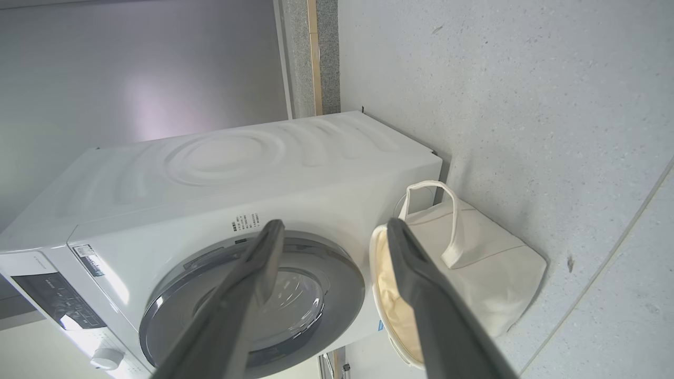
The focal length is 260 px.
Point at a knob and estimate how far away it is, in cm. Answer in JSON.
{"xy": [106, 359], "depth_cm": 50.3}
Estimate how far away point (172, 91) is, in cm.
109.5
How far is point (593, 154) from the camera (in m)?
0.328
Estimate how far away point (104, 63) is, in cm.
96.5
